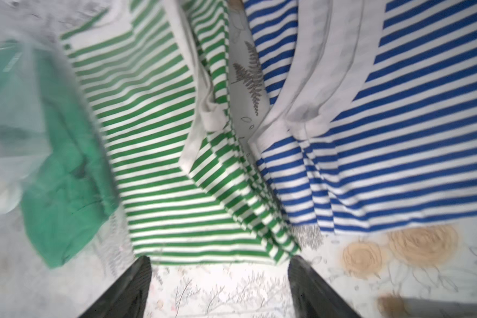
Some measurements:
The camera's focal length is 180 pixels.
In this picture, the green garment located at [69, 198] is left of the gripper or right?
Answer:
left
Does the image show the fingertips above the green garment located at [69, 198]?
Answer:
no
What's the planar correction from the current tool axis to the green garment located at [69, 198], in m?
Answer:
0.191 to the left, 0.053 down
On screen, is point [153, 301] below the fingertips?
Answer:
yes
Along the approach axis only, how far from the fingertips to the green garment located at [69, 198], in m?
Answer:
0.122
